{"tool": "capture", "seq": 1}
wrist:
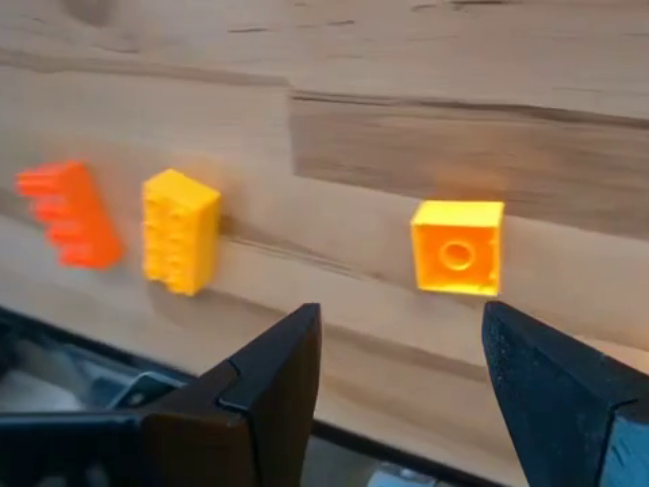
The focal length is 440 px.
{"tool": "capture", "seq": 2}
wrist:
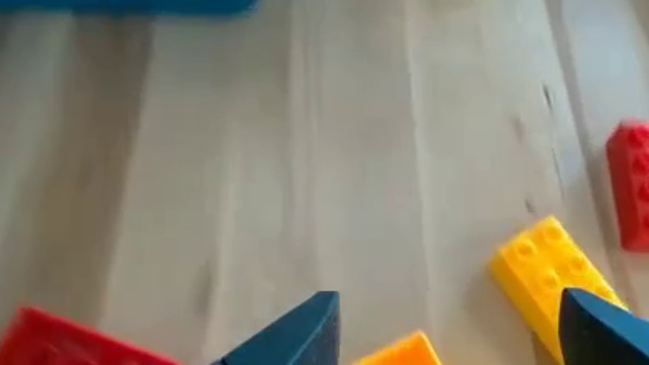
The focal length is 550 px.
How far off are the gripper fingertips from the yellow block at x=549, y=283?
128 millimeters
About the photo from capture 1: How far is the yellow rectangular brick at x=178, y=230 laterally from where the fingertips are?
106 millimeters to the left
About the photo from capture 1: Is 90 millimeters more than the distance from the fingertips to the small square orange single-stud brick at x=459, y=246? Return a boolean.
true
